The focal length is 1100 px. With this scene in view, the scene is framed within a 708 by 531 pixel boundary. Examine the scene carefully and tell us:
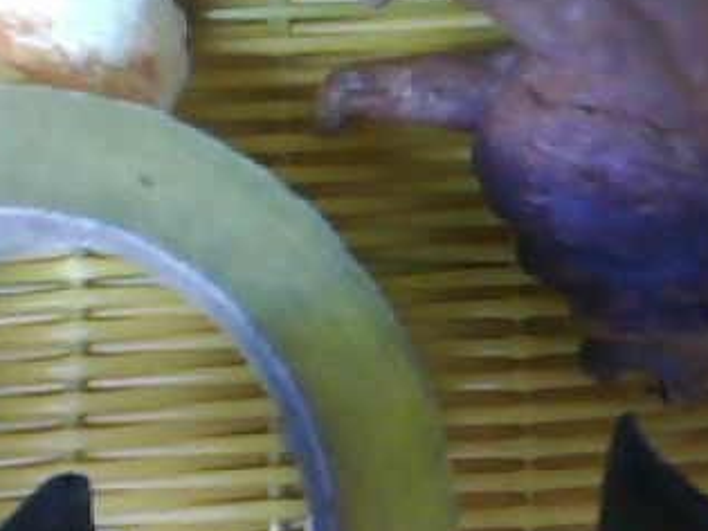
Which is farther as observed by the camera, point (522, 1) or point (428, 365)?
point (428, 365)

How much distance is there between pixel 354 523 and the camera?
131 millimetres

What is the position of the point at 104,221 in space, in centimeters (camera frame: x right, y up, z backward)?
(-3.0, 0.5, -13.2)

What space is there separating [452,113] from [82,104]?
57mm

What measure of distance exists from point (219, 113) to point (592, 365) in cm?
7.1

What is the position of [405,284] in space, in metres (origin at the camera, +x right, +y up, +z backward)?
(0.008, -0.003, -0.181)

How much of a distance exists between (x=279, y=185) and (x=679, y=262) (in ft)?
0.183

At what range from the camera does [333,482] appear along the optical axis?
0.131 meters

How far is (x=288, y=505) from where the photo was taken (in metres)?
0.180

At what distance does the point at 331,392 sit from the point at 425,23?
2.85 inches

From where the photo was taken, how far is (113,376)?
18.2 cm

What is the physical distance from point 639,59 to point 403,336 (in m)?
0.049

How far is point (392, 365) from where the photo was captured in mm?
132

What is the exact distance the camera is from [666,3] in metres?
0.148

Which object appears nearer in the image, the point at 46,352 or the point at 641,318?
the point at 641,318

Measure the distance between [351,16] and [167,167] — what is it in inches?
2.29

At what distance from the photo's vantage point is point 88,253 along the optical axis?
0.596ft

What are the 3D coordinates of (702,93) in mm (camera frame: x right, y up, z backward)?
(46, 23, -148)

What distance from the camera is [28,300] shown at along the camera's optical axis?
0.594 ft

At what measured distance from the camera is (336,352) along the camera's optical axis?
13.2 centimetres
